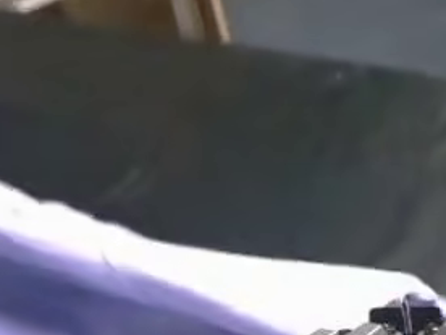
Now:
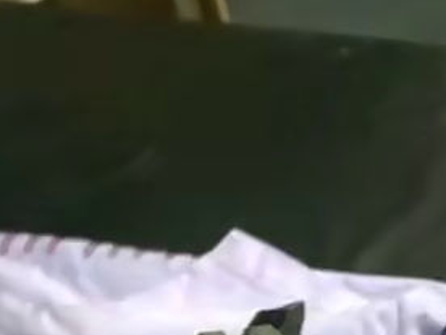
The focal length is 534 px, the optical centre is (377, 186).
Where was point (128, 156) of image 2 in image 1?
[115, 177]
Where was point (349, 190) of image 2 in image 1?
[337, 224]
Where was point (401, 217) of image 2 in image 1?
[387, 256]
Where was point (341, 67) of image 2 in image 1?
[335, 93]
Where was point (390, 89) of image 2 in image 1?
[383, 119]
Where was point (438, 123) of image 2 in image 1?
[429, 158]
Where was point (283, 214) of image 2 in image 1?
[268, 247]
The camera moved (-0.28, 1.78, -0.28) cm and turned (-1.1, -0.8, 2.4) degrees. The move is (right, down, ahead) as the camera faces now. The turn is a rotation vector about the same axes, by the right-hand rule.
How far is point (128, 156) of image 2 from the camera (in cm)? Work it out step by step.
Same point in image 1: (115, 177)
Lens distortion: small
With the camera's turn undone = (115, 177) rotated by (1.1, 0.8, -2.4) degrees = (124, 178)
Parallax in y = 178 - 156 = 22 px
Pixels from centre = 178 - 186 = -8 px
Depth = (focal length * move down - pixels from centre * move ahead) / parallax = (534 * 1.78 - (-8) * (-0.28)) / 22 = (950.52 - 2.24) / 22 = 948.28 / 22 = 43.1 cm
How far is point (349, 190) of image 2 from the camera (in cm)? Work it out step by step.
Same point in image 1: (337, 224)
Lens distortion: small
With the camera's turn undone = (337, 224) rotated by (1.1, 0.8, -2.4) degrees = (346, 215)
Parallax in y = 215 - 190 = 25 px
Pixels from centre = 215 - 186 = 29 px
Depth = (focal length * move down - pixels from centre * move ahead) / parallax = (534 * 1.78 - 29 * (-0.28)) / 25 = (950.52 - (-8.12)) / 25 = 958.64 / 25 = 38.3 cm
